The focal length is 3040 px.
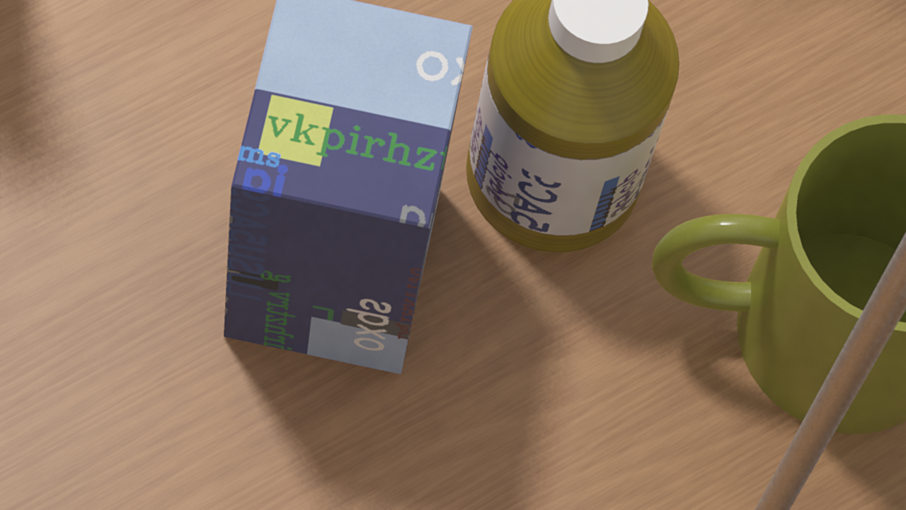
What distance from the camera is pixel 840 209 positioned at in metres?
1.05

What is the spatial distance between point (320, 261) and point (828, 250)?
201mm

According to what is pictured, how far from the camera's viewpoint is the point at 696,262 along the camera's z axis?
1063 mm

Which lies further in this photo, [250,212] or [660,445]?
[660,445]

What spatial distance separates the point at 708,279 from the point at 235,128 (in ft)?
0.57

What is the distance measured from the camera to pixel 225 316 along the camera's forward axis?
1018 mm

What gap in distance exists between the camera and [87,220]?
3.441 ft

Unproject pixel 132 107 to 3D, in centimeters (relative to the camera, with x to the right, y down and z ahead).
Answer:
(-11.2, -5.2, 106.8)

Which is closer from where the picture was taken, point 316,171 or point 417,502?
point 316,171

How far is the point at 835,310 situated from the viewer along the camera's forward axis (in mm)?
963

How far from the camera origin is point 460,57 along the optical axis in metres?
0.95

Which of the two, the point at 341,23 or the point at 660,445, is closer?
the point at 341,23

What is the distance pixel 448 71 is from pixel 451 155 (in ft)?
0.42

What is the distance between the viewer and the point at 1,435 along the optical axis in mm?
1015

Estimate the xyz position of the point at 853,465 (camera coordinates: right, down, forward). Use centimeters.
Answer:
(13.6, 7.2, 103.7)

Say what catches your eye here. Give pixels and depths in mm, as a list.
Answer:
- bottle [570,118]: 976 mm

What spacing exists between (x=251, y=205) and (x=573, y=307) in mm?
160

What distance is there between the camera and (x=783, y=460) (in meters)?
0.94
